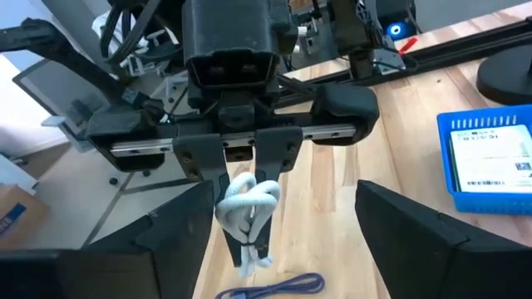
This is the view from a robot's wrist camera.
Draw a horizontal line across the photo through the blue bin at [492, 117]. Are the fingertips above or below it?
below

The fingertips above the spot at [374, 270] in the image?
yes

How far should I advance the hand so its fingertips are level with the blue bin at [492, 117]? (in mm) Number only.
278

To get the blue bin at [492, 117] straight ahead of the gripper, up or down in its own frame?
down

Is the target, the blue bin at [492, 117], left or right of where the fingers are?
right

